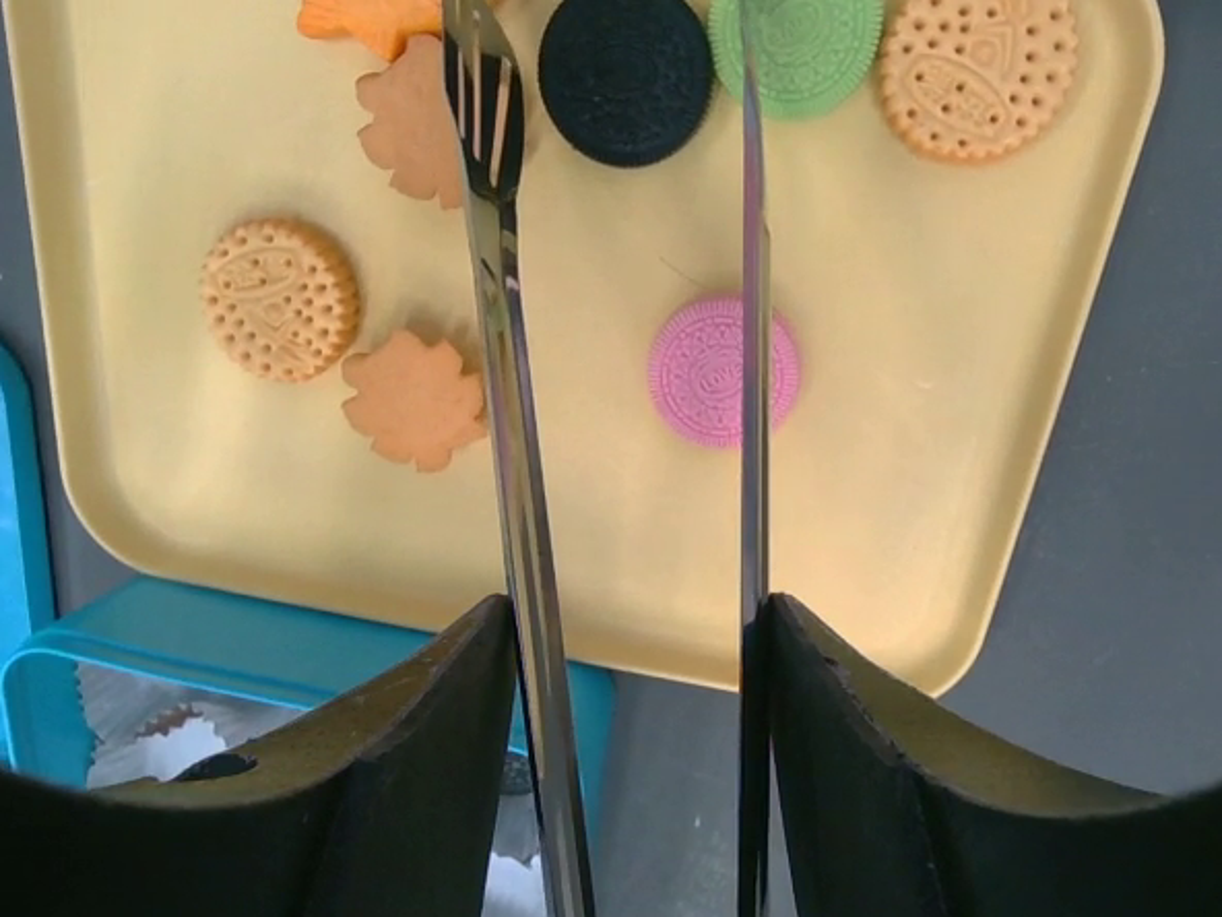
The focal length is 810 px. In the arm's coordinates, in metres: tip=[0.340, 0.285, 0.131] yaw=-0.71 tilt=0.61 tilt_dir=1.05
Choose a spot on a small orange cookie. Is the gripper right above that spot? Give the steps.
Small orange cookie: pixel (420, 407)
Spot straight below the gripper: (688, 472)
Gap right in the picture ≈ -0.080 m
Gap up in the picture ≈ 0.020 m
Picture right, in the arm's axes = (cos(yaw), sin(yaw)) = (cos(-0.71), sin(-0.71)) = (0.758, -0.652)
Picture up, in the arm's axes = (-sin(yaw), cos(yaw)) = (0.652, 0.758)
Move = gap right × picture right + gap up × picture up = -0.080 × (0.758, -0.652) + 0.020 × (0.652, 0.758) = (-0.048, 0.067) m
New position = tip + move = (0.340, 0.285) + (-0.048, 0.067) = (0.292, 0.352) m
Length of the move = √((-0.048)² + 0.067²) = 0.082 m
Lined up (within 0.02 m)? 0.082 ≥ 0.02, so no
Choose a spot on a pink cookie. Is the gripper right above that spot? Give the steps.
Pink cookie: pixel (698, 345)
Spot straight below the gripper: (688, 472)
Gap right in the picture ≈ 0.003 m
Gap up in the picture ≈ 0.039 m
Picture right, in the arm's axes = (cos(yaw), sin(yaw)) = (cos(-0.71), sin(-0.71)) = (0.758, -0.652)
Picture up, in the arm's axes = (-sin(yaw), cos(yaw)) = (0.652, 0.758)
Move = gap right × picture right + gap up × picture up = 0.003 × (0.758, -0.652) + 0.039 × (0.652, 0.758) = (0.028, 0.028) m
New position = tip + move = (0.340, 0.285) + (0.028, 0.028) = (0.368, 0.313) m
Length of the move = √(0.028² + 0.028²) = 0.040 m
Lined up (within 0.02 m)? 0.040 ≥ 0.02, so no
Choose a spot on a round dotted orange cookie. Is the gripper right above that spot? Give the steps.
Round dotted orange cookie: pixel (975, 71)
Spot straight below the gripper: (688, 472)
Gap right in the picture ≈ 0.070 m
Gap up in the picture ≈ 0.110 m
Picture right, in the arm's axes = (cos(yaw), sin(yaw)) = (cos(-0.71), sin(-0.71)) = (0.758, -0.652)
Picture up, in the arm's axes = (-sin(yaw), cos(yaw)) = (0.652, 0.758)
Move = gap right × picture right + gap up × picture up = 0.070 × (0.758, -0.652) + 0.110 × (0.652, 0.758) = (0.125, 0.038) m
New position = tip + move = (0.340, 0.285) + (0.125, 0.038) = (0.465, 0.323) m
Length of the move = √(0.125² + 0.038²) = 0.131 m
Lined up (within 0.02 m)? 0.131 ≥ 0.02, so no
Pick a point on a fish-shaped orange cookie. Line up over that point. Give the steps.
Fish-shaped orange cookie: pixel (378, 36)
Spot straight below the gripper: (688, 472)
Gap right in the picture ≈ -0.084 m
Gap up in the picture ≈ 0.120 m
Picture right, in the arm's axes = (cos(yaw), sin(yaw)) = (cos(-0.71), sin(-0.71)) = (0.758, -0.652)
Picture up, in the arm's axes = (-sin(yaw), cos(yaw)) = (0.652, 0.758)
Move = gap right × picture right + gap up × picture up = -0.084 × (0.758, -0.652) + 0.120 × (0.652, 0.758) = (0.015, 0.146) m
New position = tip + move = (0.340, 0.285) + (0.015, 0.146) = (0.355, 0.431) m
Length of the move = √(0.015² + 0.146²) = 0.147 m
Lined up already (within 0.02 m)? 0.147 ≥ 0.02, so no
